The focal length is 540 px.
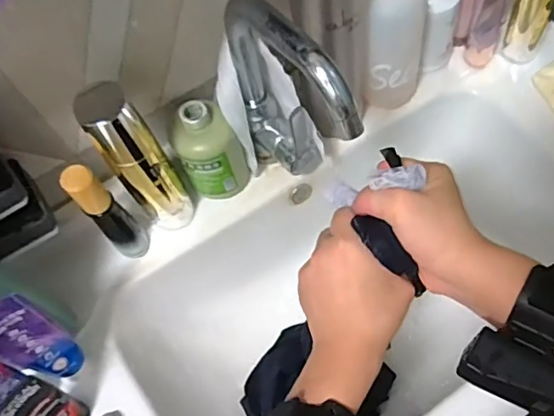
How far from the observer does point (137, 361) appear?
0.602 m

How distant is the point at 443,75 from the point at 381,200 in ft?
1.369

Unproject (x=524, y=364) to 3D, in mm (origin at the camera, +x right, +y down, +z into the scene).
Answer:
(155, 96, 306)

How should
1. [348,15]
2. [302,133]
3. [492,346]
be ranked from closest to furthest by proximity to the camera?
[492,346] < [348,15] < [302,133]

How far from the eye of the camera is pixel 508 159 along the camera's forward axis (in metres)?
0.698

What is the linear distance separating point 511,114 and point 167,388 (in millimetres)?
530

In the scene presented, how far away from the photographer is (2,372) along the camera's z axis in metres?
0.511

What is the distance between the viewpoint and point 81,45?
21.93 inches

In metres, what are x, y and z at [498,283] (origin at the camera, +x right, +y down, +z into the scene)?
(0.144, 0.048, 0.329)

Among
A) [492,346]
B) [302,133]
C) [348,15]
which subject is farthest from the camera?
[302,133]

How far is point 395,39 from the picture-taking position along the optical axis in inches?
23.86

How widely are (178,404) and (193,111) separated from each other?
309mm

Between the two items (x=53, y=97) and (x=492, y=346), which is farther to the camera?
(x=53, y=97)

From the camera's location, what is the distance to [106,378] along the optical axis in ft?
1.927

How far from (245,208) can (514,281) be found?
38.7 centimetres

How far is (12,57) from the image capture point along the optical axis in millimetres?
531

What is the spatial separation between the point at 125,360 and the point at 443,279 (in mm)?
382

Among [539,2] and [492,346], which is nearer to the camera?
[492,346]

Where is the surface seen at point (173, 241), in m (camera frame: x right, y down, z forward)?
(-0.113, 0.044, 0.663)

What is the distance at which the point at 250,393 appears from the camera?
25.01 inches

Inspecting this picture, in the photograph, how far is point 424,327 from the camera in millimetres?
638

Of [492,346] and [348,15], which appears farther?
[348,15]

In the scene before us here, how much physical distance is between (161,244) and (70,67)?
0.647 feet
